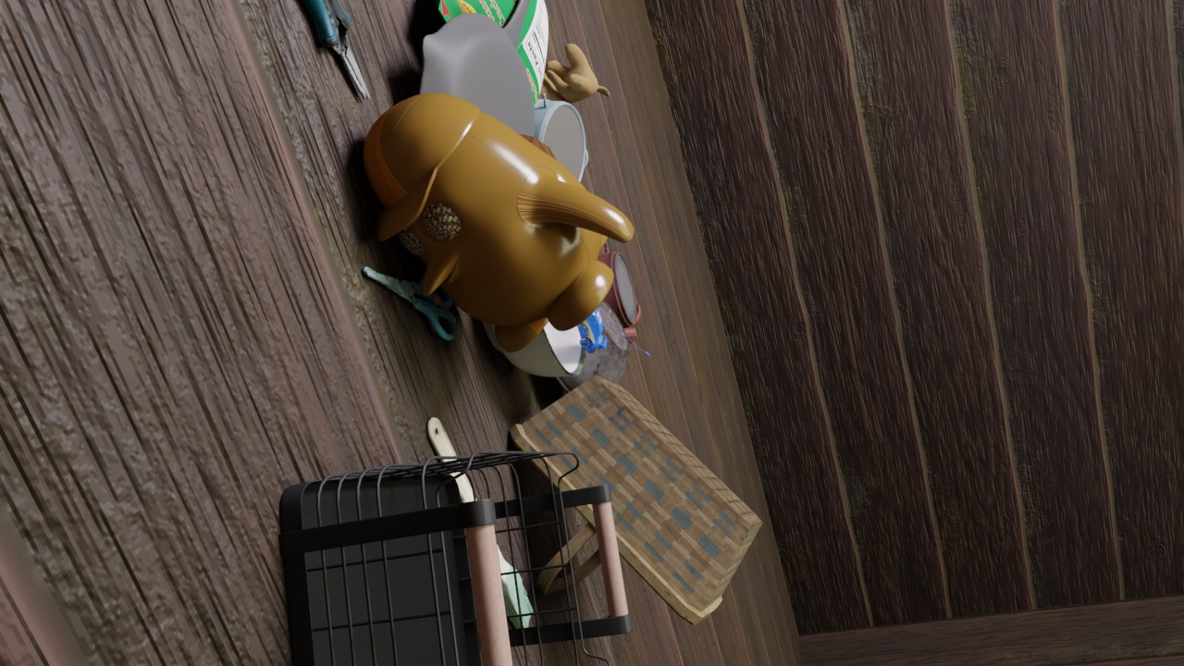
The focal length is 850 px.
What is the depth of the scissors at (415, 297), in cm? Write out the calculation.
Edge pixels: (366, 266), (454, 339)
Physical span across the line of sight ≈ 9.0 cm
Span in pixels = sqrt((454 - 366)^2 + (339 - 266)^2) = 114 px
Depth = focal length * physical span / span in pixels = 850 * 9.0 / 114 = 67.1 cm
